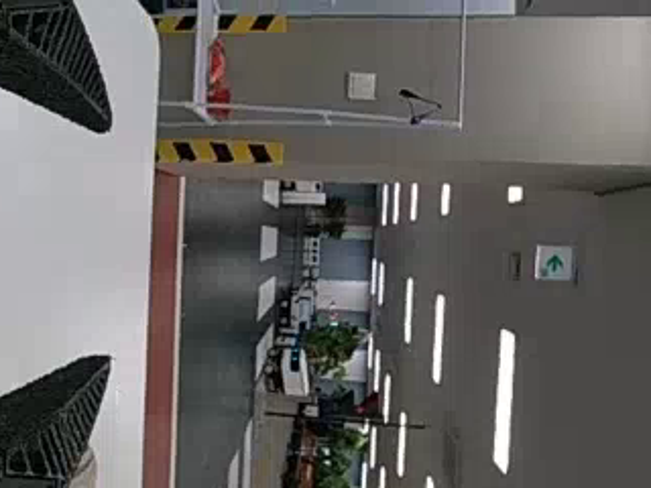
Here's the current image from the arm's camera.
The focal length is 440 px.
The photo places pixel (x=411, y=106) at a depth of 2.05 m.
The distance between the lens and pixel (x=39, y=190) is 0.34 m.
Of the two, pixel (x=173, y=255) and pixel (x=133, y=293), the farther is pixel (x=173, y=255).
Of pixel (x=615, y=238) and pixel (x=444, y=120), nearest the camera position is pixel (x=444, y=120).
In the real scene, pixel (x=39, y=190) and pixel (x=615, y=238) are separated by 3.03 m, point to point.
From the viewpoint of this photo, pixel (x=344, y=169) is 2.35 m away.
